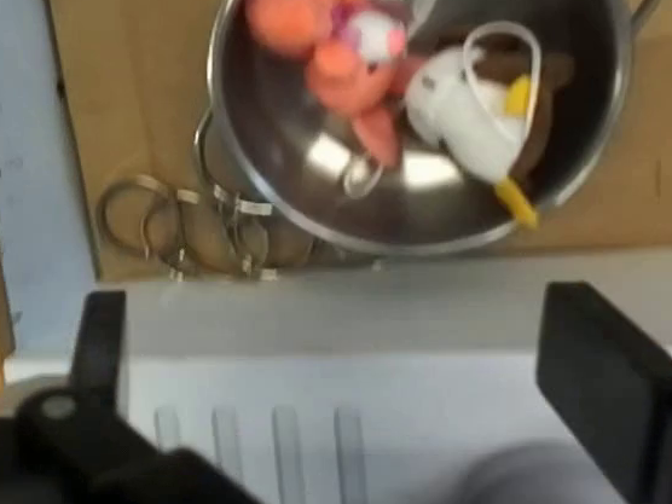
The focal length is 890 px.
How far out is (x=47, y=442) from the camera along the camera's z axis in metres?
0.10

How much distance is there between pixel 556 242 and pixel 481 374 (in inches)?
3.67

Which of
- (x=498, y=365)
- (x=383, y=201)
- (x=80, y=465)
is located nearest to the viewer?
(x=80, y=465)

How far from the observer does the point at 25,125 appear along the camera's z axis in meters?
0.29

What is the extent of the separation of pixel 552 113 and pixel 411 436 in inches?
4.34

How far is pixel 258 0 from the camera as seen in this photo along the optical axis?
274 millimetres

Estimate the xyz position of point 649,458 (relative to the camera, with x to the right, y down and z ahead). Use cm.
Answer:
(4.5, 3.0, 14.0)

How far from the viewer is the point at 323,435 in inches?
10.65

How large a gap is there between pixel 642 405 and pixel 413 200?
16.8 centimetres

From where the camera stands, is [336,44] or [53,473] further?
[336,44]

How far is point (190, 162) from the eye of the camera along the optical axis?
33.3 cm

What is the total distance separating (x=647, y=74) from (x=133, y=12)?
0.18 metres

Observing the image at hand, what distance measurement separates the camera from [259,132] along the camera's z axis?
288 mm

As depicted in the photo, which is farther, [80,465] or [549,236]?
[549,236]

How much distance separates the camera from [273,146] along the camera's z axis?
291mm

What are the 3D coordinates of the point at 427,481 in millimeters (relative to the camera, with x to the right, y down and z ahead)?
(26, 68, 272)

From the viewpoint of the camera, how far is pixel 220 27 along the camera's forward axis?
0.885 ft

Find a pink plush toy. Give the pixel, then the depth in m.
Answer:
[348, 77], 0.291 m
